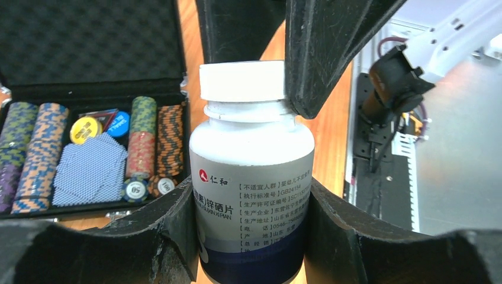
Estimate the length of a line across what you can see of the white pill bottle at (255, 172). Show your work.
Actual size ≈ 4.5 cm
Edges: (191, 172), (311, 172)
Size in the image = 311 - 191 = 120 px
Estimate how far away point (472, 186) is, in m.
0.462
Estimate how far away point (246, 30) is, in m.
0.118
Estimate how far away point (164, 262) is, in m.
0.070
